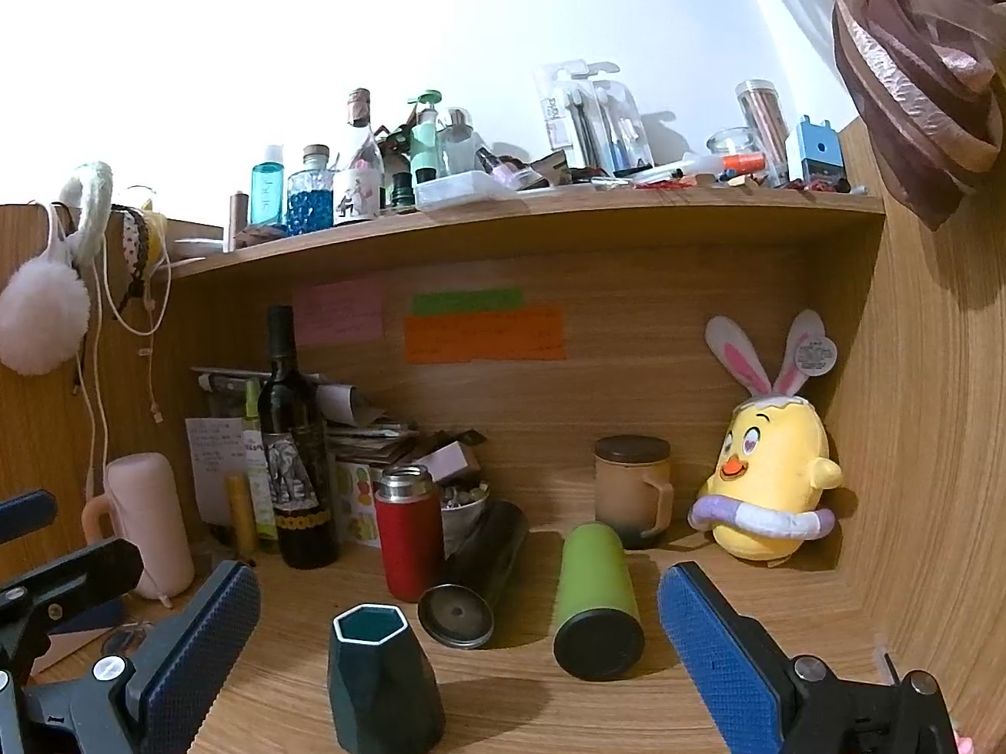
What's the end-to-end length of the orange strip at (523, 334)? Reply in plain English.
Judging from the image, the orange strip at (523, 334) is about 208 millimeters long.
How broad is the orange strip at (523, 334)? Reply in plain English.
From the image, the width of the orange strip at (523, 334) is estimated at 62 millimeters.
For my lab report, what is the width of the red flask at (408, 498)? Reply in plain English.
From the image, the width of the red flask at (408, 498) is estimated at 58 millimeters.
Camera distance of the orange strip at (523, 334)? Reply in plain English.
The camera's distance to the orange strip at (523, 334) comes out to 583 millimeters.
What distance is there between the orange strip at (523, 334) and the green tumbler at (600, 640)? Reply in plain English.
From the orange strip at (523, 334) to the green tumbler at (600, 640) it is 391 millimeters.
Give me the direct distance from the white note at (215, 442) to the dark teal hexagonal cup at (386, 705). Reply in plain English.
In the real scene, the white note at (215, 442) and the dark teal hexagonal cup at (386, 705) are separated by 440 millimeters, point to point.
